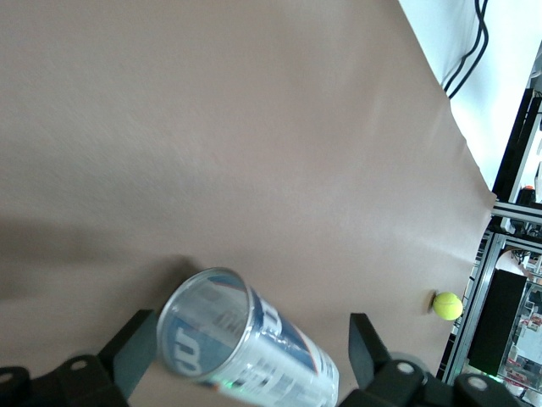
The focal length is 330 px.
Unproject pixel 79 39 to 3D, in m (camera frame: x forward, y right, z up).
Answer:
(0.163, -0.098, 0.084)

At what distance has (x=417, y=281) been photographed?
27.51 inches

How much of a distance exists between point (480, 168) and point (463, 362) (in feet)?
4.283

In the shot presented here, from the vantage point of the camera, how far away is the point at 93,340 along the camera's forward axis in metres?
0.206

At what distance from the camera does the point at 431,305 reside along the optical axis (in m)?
0.839

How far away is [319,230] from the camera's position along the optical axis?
1.206ft

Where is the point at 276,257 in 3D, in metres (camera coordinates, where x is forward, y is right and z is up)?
(0.322, 0.003, -0.049)

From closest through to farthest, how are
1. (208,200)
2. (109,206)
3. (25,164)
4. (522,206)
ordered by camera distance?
1. (25,164)
2. (109,206)
3. (208,200)
4. (522,206)

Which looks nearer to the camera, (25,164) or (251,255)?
(25,164)

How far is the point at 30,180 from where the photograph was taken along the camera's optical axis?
163 mm

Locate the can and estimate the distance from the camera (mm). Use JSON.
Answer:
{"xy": [246, 343], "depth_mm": 187}

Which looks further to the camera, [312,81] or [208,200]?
[312,81]

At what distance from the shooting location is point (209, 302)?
215 millimetres

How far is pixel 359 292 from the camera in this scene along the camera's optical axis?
0.489 meters

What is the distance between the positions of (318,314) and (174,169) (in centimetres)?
27.8

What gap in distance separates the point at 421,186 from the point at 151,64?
50.8cm

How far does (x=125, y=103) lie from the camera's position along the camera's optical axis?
187 millimetres

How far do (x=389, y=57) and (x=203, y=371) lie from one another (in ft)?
1.261
